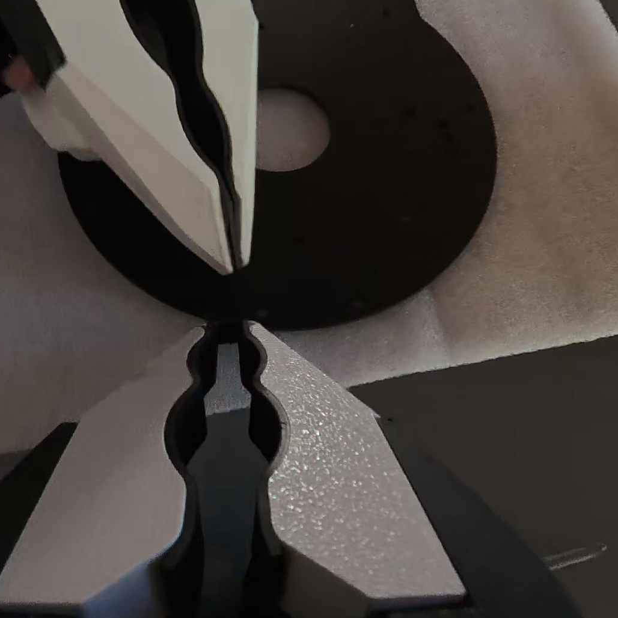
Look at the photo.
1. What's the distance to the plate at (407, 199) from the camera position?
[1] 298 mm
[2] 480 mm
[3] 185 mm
3
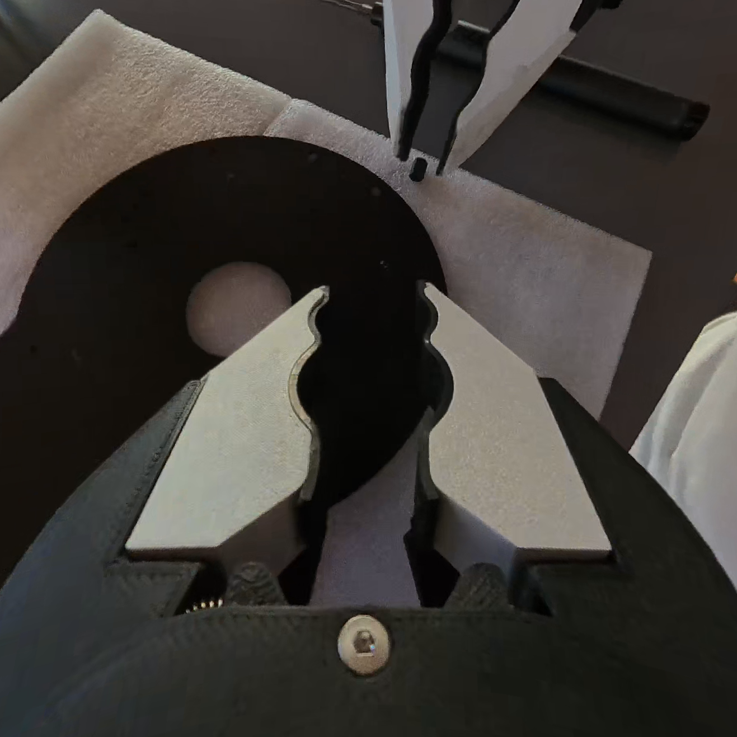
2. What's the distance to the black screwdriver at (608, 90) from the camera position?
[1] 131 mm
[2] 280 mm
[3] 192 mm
3
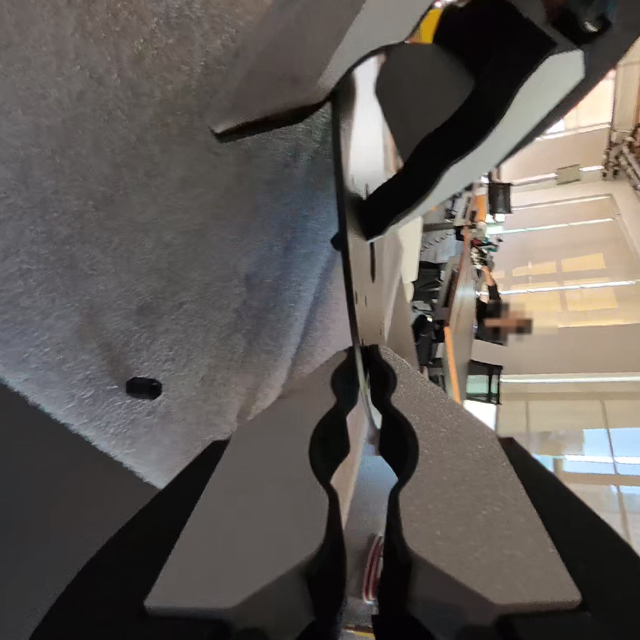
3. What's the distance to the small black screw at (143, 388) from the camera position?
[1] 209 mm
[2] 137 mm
2
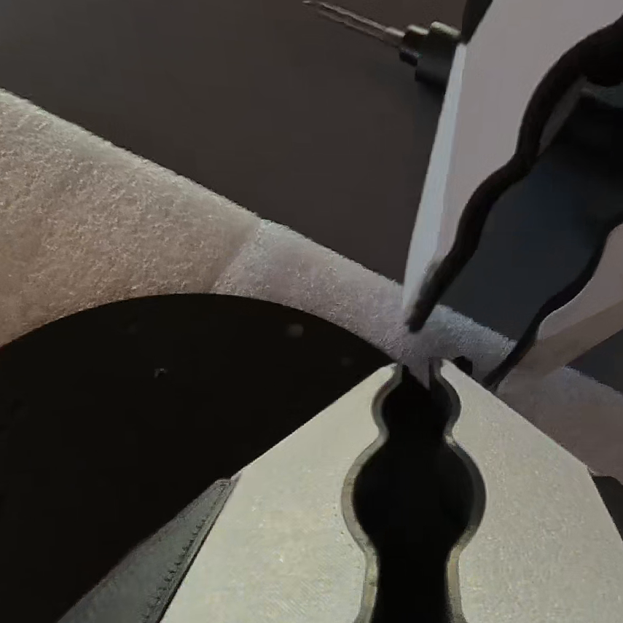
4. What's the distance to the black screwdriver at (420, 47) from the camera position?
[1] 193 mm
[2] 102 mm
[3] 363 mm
1
